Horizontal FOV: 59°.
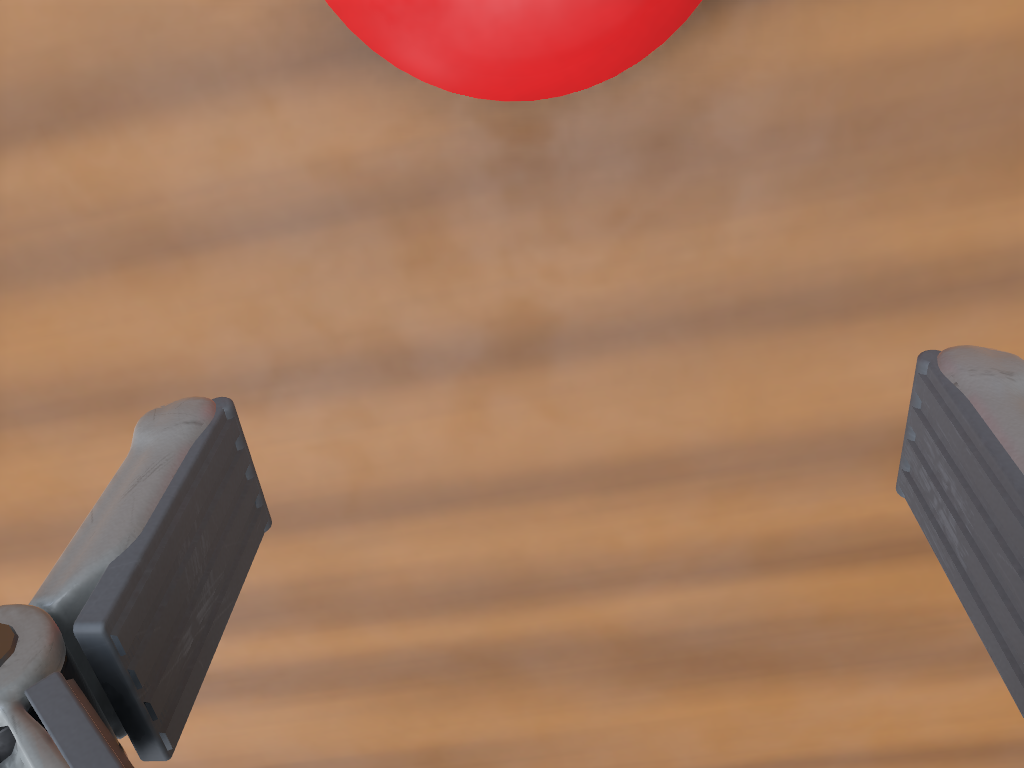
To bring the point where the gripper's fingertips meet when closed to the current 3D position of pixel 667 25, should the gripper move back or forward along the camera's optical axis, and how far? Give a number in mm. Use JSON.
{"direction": "forward", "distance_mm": 49}

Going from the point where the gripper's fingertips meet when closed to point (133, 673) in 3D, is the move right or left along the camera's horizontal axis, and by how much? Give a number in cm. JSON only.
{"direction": "left", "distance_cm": 5.1}

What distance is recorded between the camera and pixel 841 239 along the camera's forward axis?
0.772 feet

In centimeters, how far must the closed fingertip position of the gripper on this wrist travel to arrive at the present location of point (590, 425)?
13.5

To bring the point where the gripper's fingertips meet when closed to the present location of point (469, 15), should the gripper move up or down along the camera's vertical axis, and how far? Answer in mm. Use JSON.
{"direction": "up", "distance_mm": 81}

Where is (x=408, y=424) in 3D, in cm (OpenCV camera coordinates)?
(-3.1, 1.2, 27.2)

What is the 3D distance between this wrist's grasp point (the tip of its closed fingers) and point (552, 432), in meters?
0.136

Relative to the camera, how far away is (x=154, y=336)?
25.8cm

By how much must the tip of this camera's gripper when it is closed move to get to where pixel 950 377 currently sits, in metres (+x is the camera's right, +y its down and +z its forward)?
(0.048, -0.009, -0.018)

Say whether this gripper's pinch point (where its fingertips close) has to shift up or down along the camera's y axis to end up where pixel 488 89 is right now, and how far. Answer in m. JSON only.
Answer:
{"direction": "up", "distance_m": 0.070}

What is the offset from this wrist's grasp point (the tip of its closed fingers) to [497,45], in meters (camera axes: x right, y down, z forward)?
(-0.012, -0.076, 0.046)

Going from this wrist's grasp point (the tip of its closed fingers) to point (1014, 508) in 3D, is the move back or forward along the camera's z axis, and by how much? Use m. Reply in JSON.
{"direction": "back", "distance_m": 0.036}

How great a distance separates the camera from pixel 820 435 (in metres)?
0.270

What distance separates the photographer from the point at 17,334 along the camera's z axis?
25.9cm

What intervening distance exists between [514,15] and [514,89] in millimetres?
17

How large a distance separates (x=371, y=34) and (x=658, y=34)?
59 mm

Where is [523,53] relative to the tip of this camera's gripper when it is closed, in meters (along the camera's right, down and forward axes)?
(-0.006, -0.075, 0.047)

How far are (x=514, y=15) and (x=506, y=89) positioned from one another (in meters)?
0.017

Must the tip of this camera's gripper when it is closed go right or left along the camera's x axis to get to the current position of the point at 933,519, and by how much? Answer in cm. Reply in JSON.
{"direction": "right", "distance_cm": 4.9}

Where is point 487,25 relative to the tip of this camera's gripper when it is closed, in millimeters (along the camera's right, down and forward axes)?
(-13, -79, 44)
